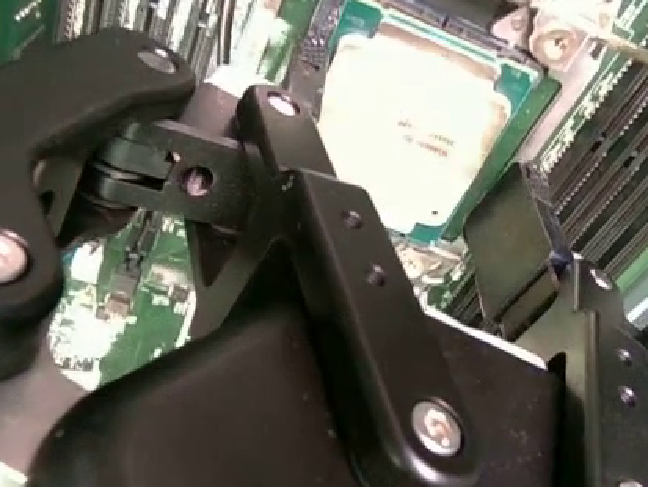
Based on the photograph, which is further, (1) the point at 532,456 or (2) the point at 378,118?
(2) the point at 378,118

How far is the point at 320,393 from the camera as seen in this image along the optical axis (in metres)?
0.073

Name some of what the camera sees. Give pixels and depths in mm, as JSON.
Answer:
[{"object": "cpu", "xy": [415, 120], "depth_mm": 142}]

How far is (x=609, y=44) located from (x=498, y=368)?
0.076 m

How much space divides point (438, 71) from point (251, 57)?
42mm

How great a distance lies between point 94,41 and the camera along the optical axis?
102 millimetres

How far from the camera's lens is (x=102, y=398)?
64 mm

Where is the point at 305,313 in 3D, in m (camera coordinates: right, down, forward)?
(-0.002, 0.009, 0.083)

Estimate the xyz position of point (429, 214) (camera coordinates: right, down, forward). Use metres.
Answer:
(0.027, -0.007, 0.158)

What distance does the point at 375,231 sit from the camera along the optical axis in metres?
0.092

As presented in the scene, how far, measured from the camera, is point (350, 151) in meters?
0.148

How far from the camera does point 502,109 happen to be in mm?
140

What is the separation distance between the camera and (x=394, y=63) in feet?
0.439

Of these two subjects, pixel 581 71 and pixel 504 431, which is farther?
pixel 581 71

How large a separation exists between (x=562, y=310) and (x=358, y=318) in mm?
54

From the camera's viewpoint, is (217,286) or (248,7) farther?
(248,7)

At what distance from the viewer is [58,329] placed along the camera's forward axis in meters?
0.206

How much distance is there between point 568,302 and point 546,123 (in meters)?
0.053
